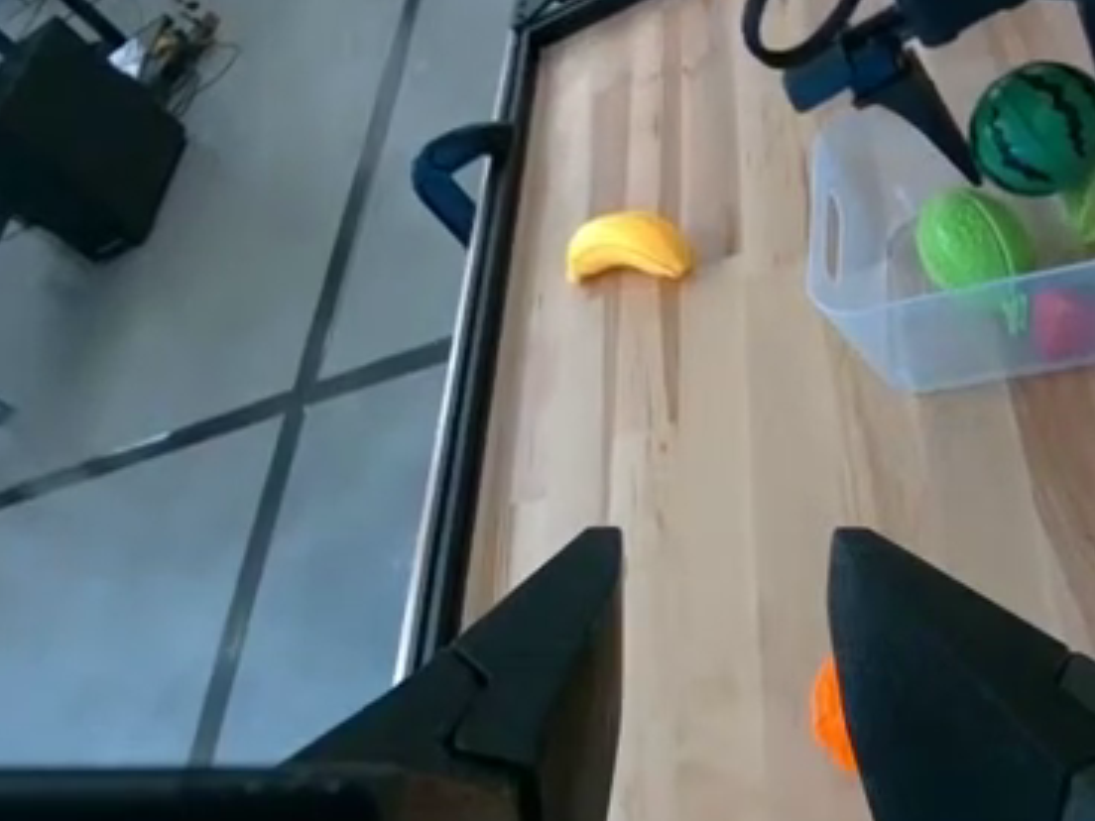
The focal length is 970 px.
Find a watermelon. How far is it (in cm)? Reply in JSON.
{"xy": [1042, 120], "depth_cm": 43.1}
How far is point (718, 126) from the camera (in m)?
0.68
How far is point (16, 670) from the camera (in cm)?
230.1
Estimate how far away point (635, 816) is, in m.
0.45
